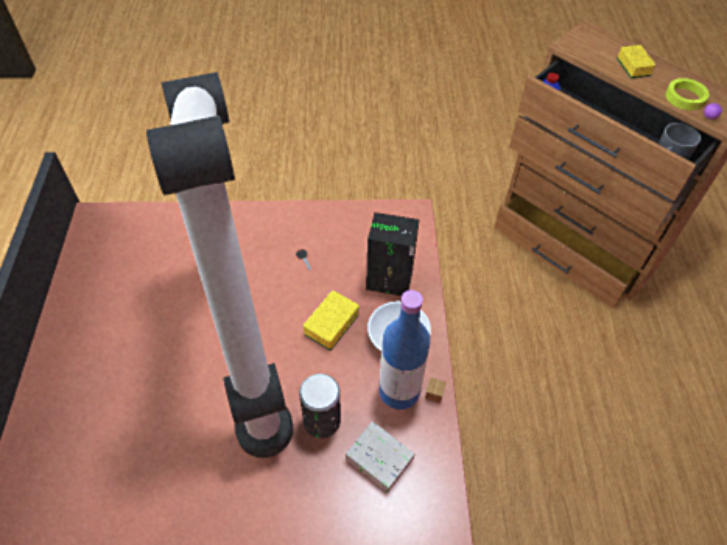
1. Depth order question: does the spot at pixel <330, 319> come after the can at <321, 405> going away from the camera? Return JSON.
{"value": true}
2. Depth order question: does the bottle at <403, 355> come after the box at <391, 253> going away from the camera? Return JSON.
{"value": false}
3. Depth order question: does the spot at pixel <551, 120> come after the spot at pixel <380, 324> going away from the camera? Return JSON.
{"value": true}
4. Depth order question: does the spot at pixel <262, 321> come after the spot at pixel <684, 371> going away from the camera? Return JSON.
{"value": false}
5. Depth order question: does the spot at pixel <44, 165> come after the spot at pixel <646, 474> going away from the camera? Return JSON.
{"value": false}
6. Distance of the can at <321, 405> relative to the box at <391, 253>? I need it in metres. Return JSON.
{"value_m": 0.32}
